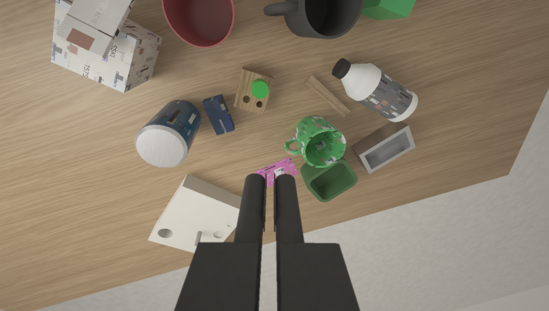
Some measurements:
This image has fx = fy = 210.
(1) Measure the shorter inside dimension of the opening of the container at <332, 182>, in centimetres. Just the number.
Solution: 7.1
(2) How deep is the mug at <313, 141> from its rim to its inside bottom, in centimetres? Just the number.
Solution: 7.7
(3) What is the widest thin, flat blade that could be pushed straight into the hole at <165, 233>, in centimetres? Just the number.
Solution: 3.2
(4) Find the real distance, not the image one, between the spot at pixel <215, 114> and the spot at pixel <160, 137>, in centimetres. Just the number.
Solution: 11.5
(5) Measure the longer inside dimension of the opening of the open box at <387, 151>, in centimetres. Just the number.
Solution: 9.1
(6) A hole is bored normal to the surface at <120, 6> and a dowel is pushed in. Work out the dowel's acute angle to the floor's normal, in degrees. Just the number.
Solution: 32
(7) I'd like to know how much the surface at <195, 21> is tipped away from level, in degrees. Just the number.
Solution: 0
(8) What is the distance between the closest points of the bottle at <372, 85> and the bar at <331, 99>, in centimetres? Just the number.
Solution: 1.9
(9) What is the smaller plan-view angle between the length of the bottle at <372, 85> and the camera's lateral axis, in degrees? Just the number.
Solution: 28
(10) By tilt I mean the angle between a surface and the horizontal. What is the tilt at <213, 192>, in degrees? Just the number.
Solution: 90
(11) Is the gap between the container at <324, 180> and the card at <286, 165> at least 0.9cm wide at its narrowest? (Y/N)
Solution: N
